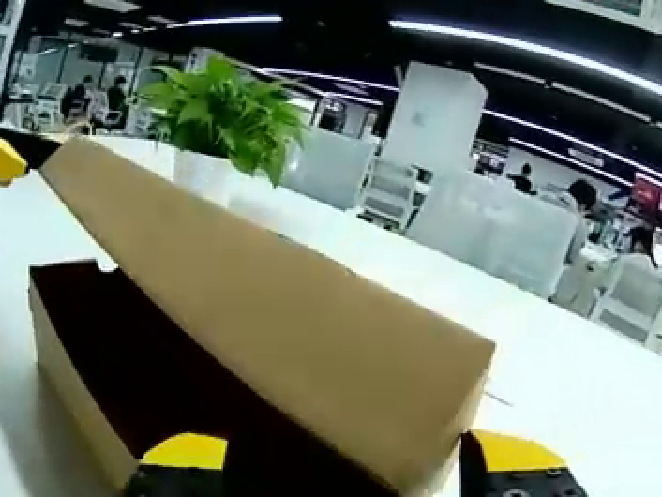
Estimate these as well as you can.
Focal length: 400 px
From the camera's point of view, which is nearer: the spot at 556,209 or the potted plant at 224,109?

It's the potted plant at 224,109.

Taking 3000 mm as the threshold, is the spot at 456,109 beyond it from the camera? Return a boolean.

true

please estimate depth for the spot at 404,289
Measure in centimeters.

About 69.7 cm.

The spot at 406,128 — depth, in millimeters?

5305 mm, roughly.

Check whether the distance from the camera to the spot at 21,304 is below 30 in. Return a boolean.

true

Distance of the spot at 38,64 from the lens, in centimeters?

Close to 425.9 cm.

